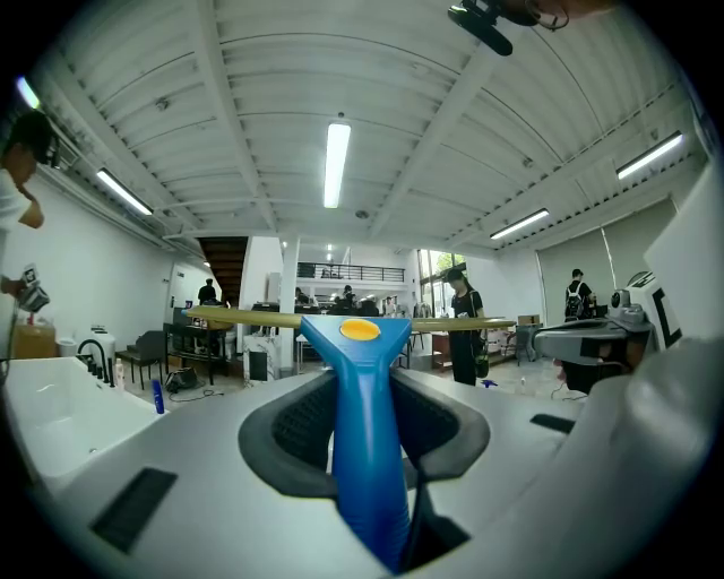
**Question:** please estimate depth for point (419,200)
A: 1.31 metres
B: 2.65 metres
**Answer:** B

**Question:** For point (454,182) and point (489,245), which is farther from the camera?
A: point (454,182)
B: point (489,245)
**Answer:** B

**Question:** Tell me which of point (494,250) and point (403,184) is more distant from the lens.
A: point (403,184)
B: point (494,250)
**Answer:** B

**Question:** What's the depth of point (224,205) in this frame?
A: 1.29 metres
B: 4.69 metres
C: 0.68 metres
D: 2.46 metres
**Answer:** D

